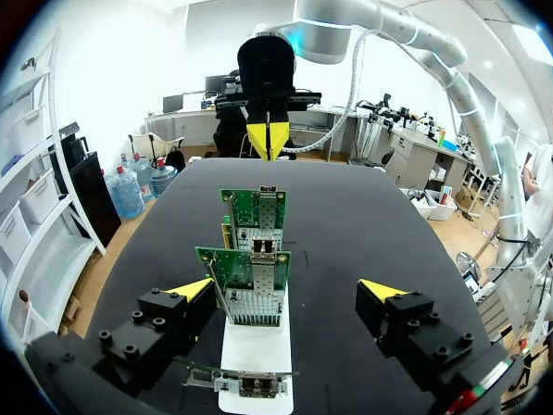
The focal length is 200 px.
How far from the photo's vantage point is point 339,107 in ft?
7.768

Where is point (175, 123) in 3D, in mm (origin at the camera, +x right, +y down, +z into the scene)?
(-1696, -1398, 2727)

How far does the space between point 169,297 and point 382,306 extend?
0.096 metres

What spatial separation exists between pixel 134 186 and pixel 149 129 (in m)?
1.367

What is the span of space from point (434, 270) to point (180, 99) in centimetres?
290.4

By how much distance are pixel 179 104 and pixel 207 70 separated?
756 millimetres

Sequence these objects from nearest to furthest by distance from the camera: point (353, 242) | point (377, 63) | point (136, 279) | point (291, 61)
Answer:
point (291, 61) → point (136, 279) → point (353, 242) → point (377, 63)

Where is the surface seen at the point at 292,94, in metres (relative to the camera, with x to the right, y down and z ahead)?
(0.019, -0.145, 0.221)

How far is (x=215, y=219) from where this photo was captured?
38.1cm

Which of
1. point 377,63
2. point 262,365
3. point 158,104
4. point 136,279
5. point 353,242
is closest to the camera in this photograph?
point 262,365

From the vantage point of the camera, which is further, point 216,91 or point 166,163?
point 216,91

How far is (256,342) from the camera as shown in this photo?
19.0 cm

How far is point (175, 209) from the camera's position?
400 mm

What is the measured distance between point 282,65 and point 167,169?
152.1 cm

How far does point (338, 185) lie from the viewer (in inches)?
20.34

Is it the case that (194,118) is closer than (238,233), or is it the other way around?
(238,233)

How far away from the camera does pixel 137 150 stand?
1.676 m

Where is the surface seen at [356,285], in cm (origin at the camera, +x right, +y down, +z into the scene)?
(12.2, 12.1, 26.5)

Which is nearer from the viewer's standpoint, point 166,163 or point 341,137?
point 166,163

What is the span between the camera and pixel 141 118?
198.2 cm

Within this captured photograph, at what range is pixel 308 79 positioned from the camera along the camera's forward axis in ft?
7.685

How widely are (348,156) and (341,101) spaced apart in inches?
33.65

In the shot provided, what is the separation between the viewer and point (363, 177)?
0.572m
